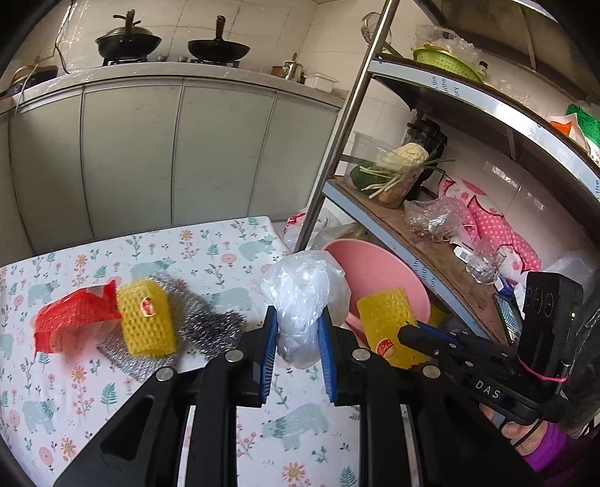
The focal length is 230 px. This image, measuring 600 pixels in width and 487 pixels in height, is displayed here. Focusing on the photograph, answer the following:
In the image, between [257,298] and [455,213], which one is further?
[455,213]

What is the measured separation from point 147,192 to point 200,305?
0.789 m

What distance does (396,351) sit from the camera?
16.2 centimetres

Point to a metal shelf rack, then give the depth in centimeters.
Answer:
(400, 248), 49.3 centimeters

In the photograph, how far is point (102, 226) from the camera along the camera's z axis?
71.3 cm

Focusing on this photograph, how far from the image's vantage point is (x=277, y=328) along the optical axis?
0.107 metres

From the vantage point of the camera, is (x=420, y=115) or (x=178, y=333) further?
(x=420, y=115)

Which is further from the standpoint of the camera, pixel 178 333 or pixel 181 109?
pixel 181 109

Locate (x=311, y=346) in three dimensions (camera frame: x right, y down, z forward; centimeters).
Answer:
(0.7, 4.7, 11.3)

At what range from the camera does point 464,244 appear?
49.5 cm

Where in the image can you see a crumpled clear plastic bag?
(303, 295)

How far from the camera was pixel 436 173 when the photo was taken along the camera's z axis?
682 millimetres

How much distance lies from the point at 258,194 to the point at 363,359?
1118 mm

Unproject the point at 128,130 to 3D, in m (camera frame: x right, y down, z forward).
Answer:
(-0.600, -0.442, 0.568)

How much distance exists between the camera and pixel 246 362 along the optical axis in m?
0.075

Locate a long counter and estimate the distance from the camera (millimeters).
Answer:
(180, 73), 533 millimeters

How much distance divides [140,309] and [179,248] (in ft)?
0.463

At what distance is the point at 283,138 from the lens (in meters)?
0.965

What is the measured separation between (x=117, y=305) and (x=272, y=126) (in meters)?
0.945

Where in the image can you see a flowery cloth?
(210, 255)

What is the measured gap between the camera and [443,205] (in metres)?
0.448
